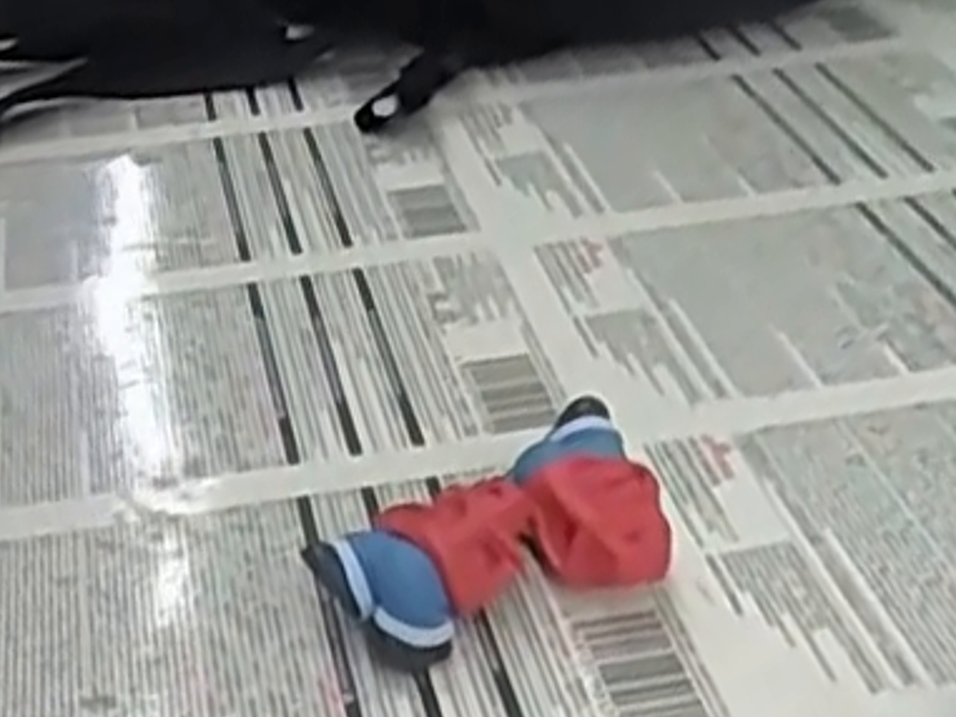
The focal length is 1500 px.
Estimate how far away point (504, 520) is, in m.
0.311
